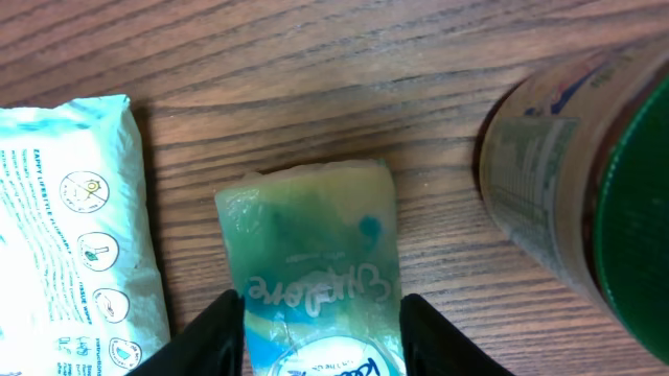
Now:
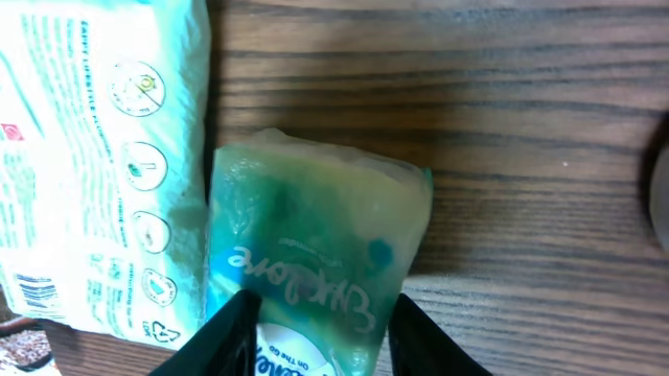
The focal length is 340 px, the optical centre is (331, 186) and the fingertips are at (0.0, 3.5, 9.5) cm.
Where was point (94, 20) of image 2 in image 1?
[44, 147]
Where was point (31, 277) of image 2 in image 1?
[0, 375]
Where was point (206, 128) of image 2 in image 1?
[148, 210]
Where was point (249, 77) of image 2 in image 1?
[178, 163]
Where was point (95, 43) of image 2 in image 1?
[47, 163]
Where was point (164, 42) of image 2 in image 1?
[103, 152]
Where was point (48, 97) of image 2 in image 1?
[9, 211]
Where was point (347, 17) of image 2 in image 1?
[244, 107]
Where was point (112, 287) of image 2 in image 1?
[81, 364]
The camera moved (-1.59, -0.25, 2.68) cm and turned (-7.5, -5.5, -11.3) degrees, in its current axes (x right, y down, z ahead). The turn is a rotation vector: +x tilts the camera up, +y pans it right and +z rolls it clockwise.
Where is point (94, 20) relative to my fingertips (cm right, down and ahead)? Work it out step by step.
In image 1: (44, 147)
Lens distortion: small
Corrected for the turn = (44, 147) rotated by (7.5, 5.5, 11.3) degrees = (104, 55)
Disparity in y = 55 - 20 = 35 px
Pixels from centre = 55 - 186 = -131 px
Depth = (focal length × move down - pixels from centre × move ahead) / disparity = (340 × (-0.25) - (-131) × 2.68) / 35 = (-85 - (-351.08)) / 35 = 266.08 / 35 = 7.6 cm
Right of the camera = (x - centre x) × depth / focal length = (94 - 331) × 7.6 / 340 = -5.3 cm
Down from the camera = (y - centre y) × depth / focal length = (20 - 186) × 7.6 / 340 = -3.7 cm
Offset = (right, down, depth) - fingertips = (-5.3, -3.7, 7.6) - (0.0, 3.5, 9.5) = (-5.3, -7.2, -1.9) cm
Between the fingers? no
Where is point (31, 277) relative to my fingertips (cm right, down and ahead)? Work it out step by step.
In image 1: (0, 375)
Lens distortion: small, but there's too little parallax to triangulate reliably
Depth ≈ 10.9 cm
Right of the camera = (x - centre x) × depth / focal length = (31 - 331) × 10.9 / 340 = -9.6 cm
Down from the camera = (y - centre y) × depth / focal length = (277 - 186) × 10.9 / 340 = 2.9 cm
Offset = (right, down, depth) - fingertips = (-9.6, 2.9, 10.9) - (0.0, 3.5, 9.5) = (-9.6, -0.6, 1.4) cm
Between the fingers? no
